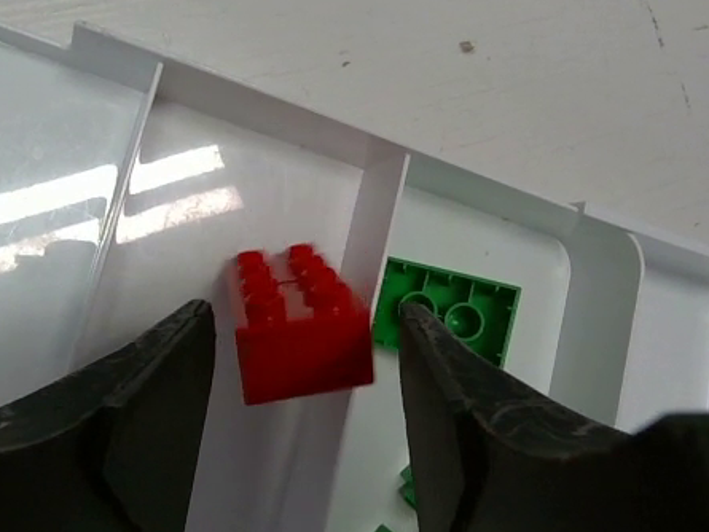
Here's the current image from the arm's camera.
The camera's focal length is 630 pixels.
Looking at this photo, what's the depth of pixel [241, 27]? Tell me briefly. The distance from the camera to pixel [241, 27] is 0.212 meters.
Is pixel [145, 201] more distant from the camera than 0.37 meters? no
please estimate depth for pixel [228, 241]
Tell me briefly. From the viewpoint of this photo, pixel [228, 241] is 0.206 meters away.
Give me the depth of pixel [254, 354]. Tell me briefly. Along the camera's viewing axis, pixel [254, 354] is 0.135 meters out.
